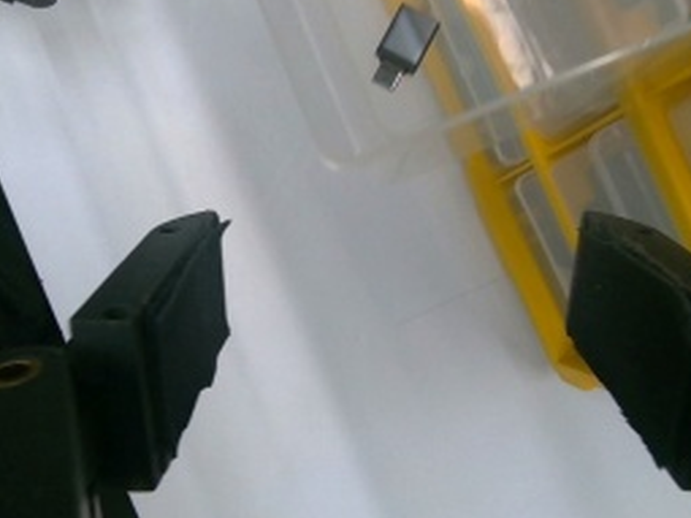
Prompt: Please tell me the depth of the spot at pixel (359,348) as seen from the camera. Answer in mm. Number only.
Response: 402

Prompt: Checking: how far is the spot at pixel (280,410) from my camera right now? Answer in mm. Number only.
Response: 401

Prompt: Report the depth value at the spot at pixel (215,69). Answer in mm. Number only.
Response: 404

